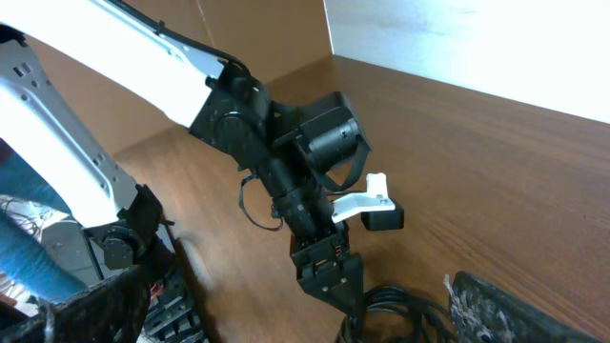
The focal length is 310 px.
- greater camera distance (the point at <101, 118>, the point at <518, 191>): point at <101, 118>
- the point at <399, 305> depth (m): 0.375
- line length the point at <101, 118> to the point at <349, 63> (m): 0.760
